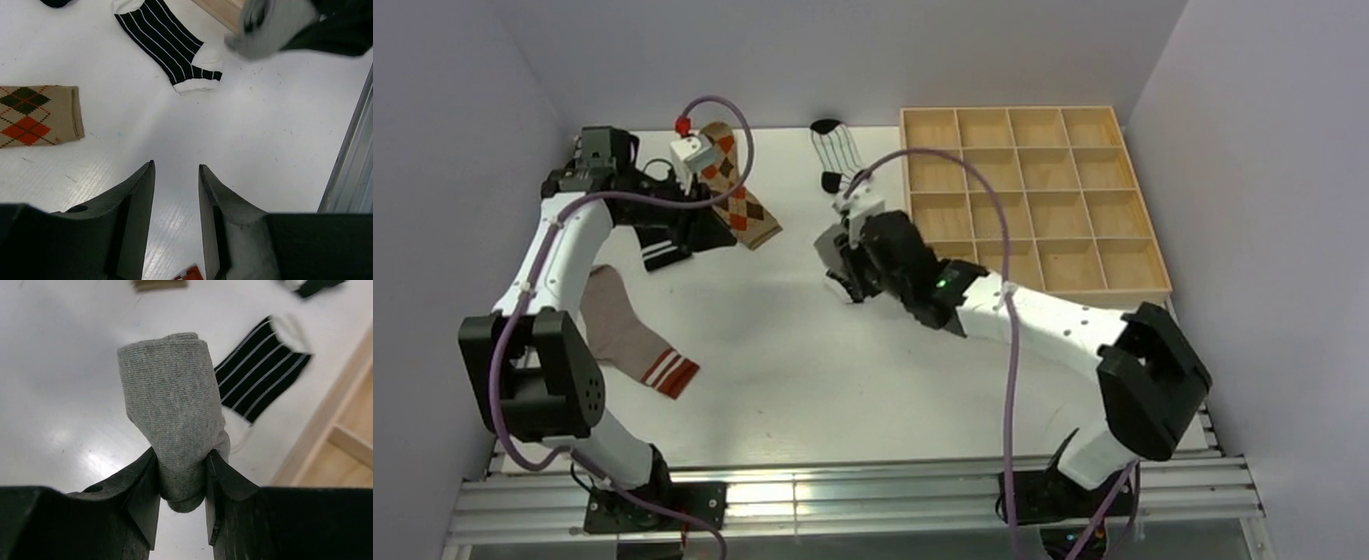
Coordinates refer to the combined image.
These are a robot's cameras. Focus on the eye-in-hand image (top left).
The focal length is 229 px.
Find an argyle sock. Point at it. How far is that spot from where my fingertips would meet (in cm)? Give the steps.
Where the fingertips would meet: pixel (176, 168), depth: about 14.9 cm
Argyle sock: pixel (34, 113), depth: about 28.9 cm
Ahead = object depth - fingertip depth = 28.9 - 14.9 = 14.0 cm
Right of the fingertips: about -18.6 cm
Down from the fingertips: about -5.3 cm
Straight-line distance = sqrt(ahead^2 + right^2 + down^2) = sqrt(14.0^2 + (-18.6)^2 + (-5.3)^2) = 23.9 cm
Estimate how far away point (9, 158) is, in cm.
28.1
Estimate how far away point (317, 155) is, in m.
0.41
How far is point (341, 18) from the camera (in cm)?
18.8
